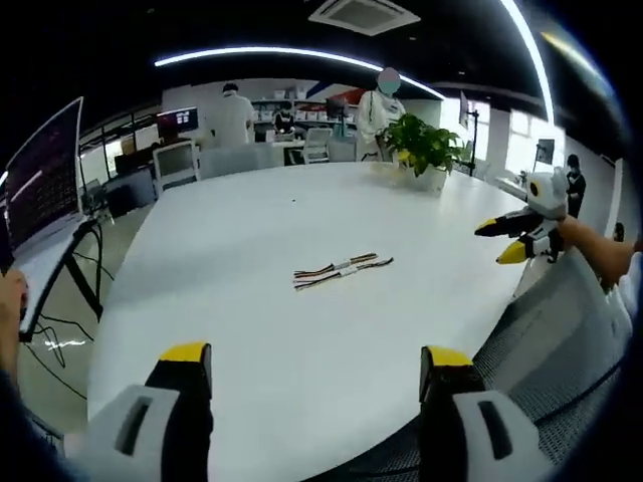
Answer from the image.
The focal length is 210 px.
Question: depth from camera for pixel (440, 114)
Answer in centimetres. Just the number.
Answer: 427.1

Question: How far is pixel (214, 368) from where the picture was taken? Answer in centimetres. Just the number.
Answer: 19.2

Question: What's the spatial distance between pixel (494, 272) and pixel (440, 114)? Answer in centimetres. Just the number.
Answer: 618.5

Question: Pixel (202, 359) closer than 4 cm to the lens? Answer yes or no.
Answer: No

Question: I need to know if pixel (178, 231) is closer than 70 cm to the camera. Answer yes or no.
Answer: Yes

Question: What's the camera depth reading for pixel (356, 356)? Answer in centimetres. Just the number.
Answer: 21.6

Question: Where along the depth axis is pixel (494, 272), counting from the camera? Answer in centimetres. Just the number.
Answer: 34.1

